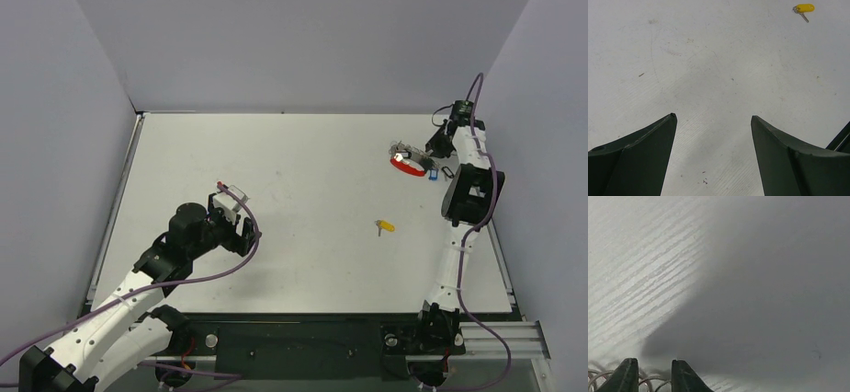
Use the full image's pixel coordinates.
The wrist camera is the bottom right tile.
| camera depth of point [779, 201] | 13.0 cm. |
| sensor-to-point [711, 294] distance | 14.2 cm. |
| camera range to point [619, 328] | 15.2 cm. |
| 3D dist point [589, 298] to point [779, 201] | 8.7 cm. |
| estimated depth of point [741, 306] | 14.2 cm. |
